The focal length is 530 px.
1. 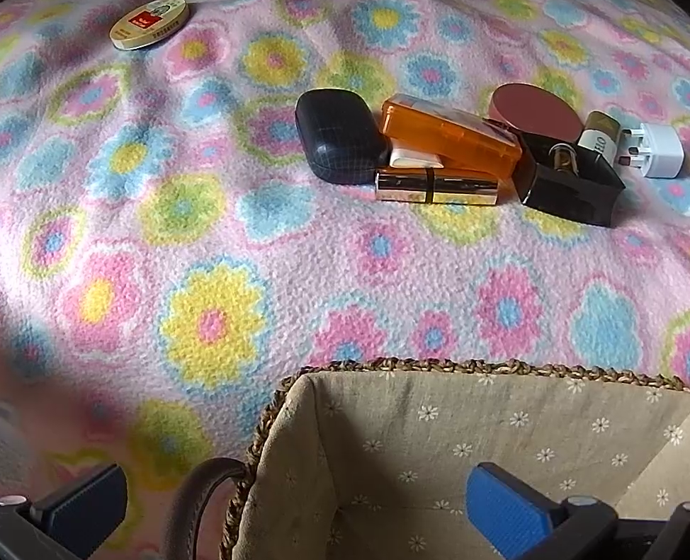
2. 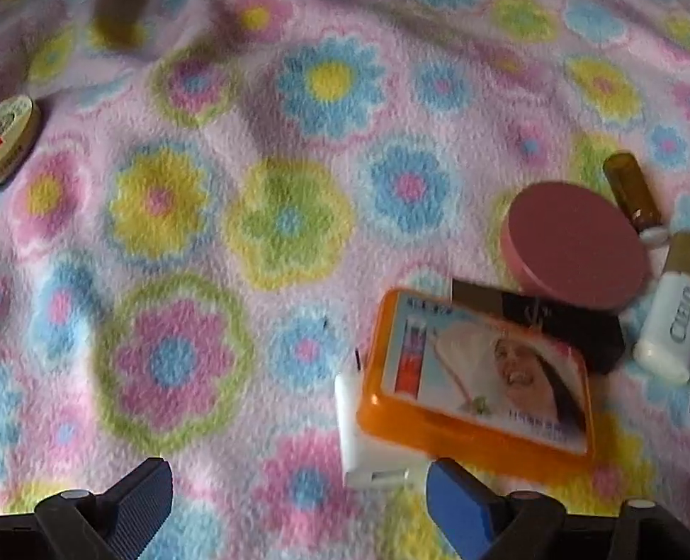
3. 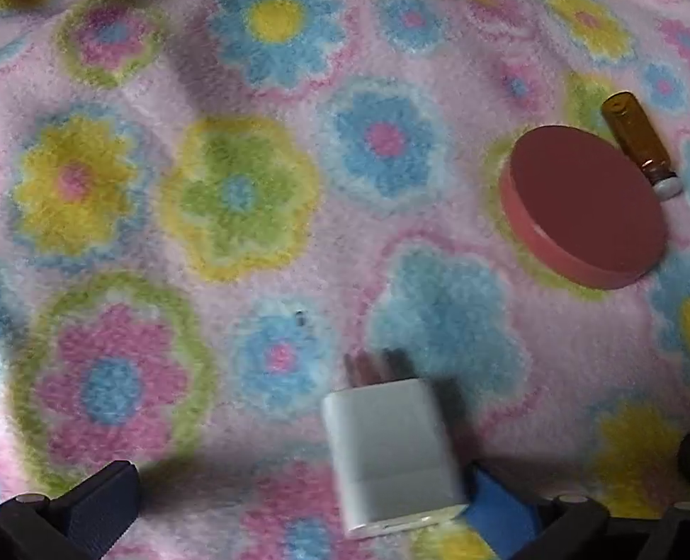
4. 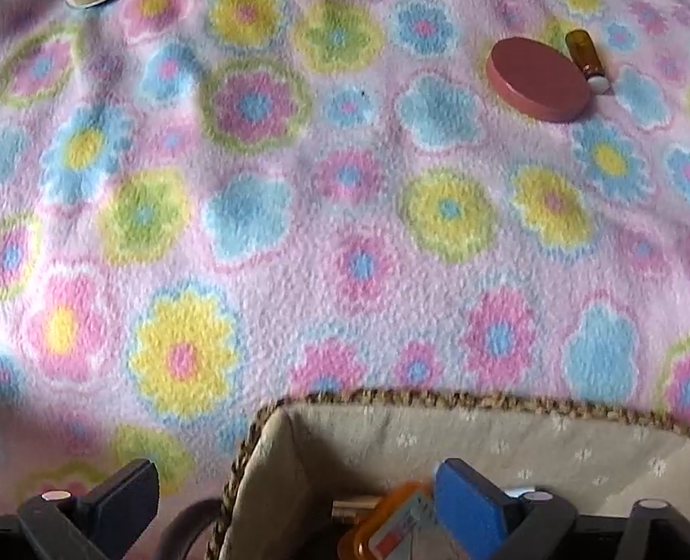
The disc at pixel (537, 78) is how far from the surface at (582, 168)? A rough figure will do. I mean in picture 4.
I get 71 millimetres.
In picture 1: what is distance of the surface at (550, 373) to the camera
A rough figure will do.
Estimated at 239 millimetres.
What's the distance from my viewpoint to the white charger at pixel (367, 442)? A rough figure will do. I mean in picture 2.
About 172 millimetres.
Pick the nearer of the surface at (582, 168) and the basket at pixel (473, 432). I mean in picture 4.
The basket at pixel (473, 432) is closest.
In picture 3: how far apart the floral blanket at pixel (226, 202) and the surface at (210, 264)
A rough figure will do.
26 millimetres or so.
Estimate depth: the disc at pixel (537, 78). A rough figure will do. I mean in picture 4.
Its depth is about 326 millimetres.
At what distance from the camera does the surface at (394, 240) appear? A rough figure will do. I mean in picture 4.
That's 254 millimetres.
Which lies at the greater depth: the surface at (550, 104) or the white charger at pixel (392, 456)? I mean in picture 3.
the surface at (550, 104)
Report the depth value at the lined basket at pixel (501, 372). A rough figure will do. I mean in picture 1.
240 millimetres, roughly.
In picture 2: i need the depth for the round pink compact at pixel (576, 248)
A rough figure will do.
The depth is 234 millimetres.
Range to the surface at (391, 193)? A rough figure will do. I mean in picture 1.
Somewhere near 300 millimetres.
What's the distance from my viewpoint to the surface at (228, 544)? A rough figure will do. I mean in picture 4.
Roughly 188 millimetres.
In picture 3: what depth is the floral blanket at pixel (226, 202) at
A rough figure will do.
About 194 millimetres.
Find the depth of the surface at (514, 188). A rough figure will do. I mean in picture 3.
About 194 millimetres from the camera.
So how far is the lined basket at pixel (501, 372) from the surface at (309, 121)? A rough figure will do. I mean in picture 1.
roughly 188 millimetres
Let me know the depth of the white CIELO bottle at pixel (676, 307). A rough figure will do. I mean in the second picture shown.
Its depth is about 212 millimetres.
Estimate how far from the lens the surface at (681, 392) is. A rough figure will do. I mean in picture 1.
Depth: 229 millimetres.
